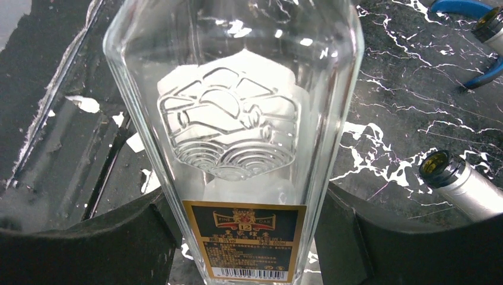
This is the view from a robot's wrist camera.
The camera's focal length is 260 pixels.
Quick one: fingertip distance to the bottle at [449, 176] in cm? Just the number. 13.7
